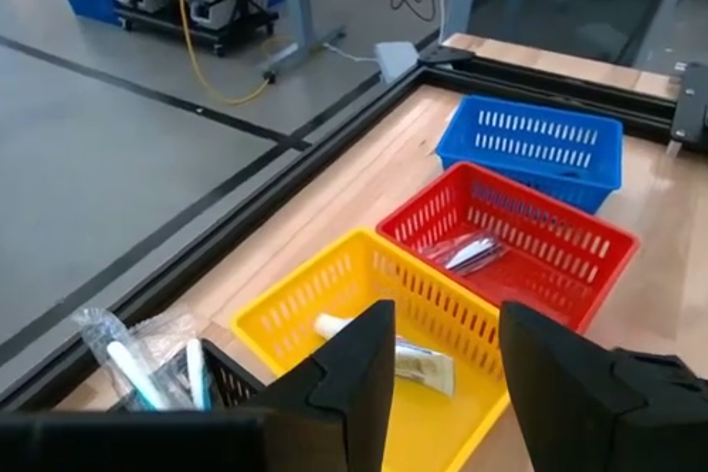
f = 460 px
Could you tell me the side and height adjustment to line the gripper up with the blue basket located at [573, 135]? Report lengths in m. Digits only. Use signs: + is right and up.
[+0.151, +0.003]
Along the direction of approach, how far does the blue basket located at [573, 135] lie ahead of the tips? Report lengths in m. Digits only.
0.363
Relative to the hand, does the red basket located at [583, 241] fall on the left or right?
right
gripper has to go right for the yellow basket located at [291, 305]?
no
Say how far the tool tip is from the tube located at [426, 369]. Report lengths in m. Digits only.
0.186
If I'm looking through this camera, how far away is the red basket located at [583, 241]? Report lengths in m. Digits only.
0.343
